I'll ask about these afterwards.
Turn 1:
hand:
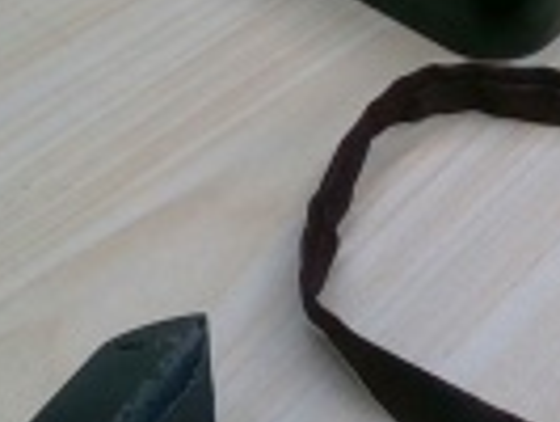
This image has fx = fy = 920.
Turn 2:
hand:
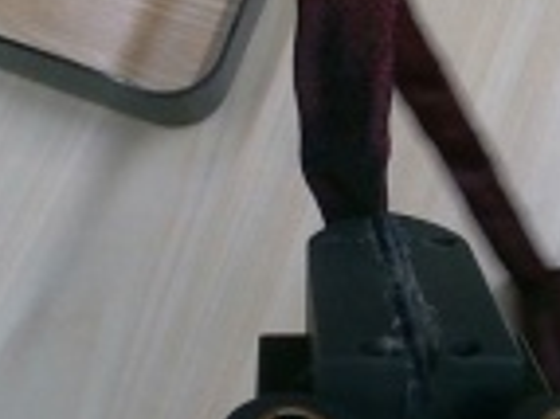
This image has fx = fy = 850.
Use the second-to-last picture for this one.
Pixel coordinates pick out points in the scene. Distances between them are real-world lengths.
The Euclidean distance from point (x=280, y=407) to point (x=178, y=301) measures 33 mm.
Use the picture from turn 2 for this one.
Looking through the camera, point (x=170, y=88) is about 277 mm away.
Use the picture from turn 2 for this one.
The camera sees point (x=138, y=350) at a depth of 266 mm.
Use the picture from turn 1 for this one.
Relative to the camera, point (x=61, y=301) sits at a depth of 194 mm.
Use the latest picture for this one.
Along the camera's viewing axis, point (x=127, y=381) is 264 mm out.
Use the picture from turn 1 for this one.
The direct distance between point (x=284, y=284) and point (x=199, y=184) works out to 34 mm.
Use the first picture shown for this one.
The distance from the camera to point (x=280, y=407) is 172 mm.
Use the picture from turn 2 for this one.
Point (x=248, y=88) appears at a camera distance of 288 mm.
